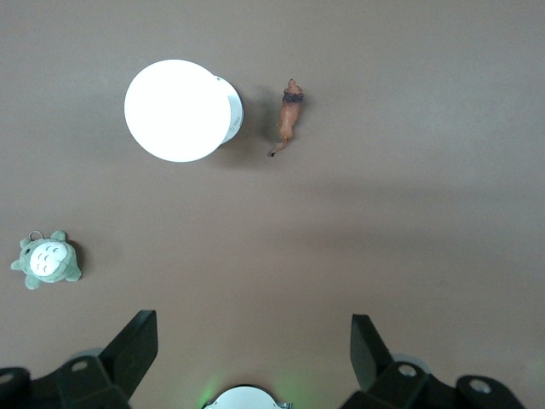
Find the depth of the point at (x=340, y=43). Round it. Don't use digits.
Fifty-seven centimetres

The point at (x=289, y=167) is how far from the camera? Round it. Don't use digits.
Sixty-one centimetres

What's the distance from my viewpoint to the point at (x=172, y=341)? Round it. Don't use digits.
Sixty-eight centimetres

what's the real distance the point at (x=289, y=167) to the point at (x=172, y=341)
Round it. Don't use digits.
Forty-three centimetres

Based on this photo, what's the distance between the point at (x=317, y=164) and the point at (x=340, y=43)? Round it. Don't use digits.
Twenty-one centimetres

